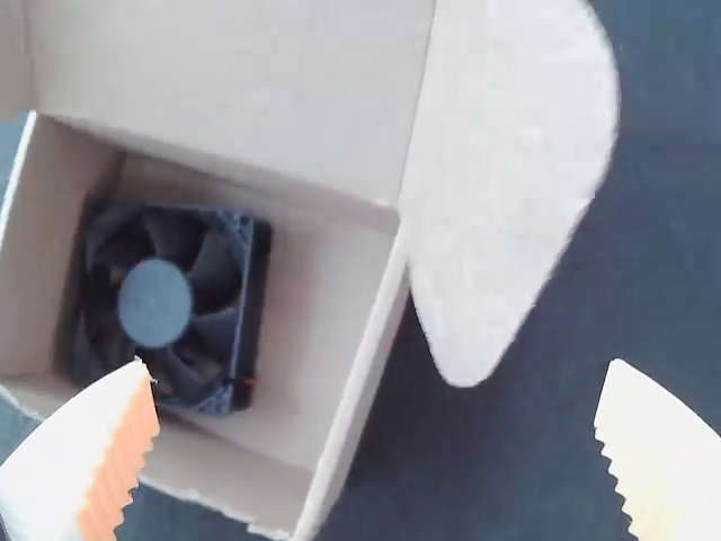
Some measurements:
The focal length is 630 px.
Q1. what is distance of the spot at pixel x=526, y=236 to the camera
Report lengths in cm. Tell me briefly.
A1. Maybe 11.9 centimetres.

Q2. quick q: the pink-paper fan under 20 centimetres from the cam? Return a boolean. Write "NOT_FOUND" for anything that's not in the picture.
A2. NOT_FOUND

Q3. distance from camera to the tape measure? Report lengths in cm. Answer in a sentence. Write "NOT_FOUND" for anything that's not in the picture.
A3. NOT_FOUND

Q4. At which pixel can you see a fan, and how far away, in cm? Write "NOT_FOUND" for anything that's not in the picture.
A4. x=170, y=306, 27.0 centimetres

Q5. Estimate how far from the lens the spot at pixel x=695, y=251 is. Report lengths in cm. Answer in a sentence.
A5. I'd say 27.9 centimetres.

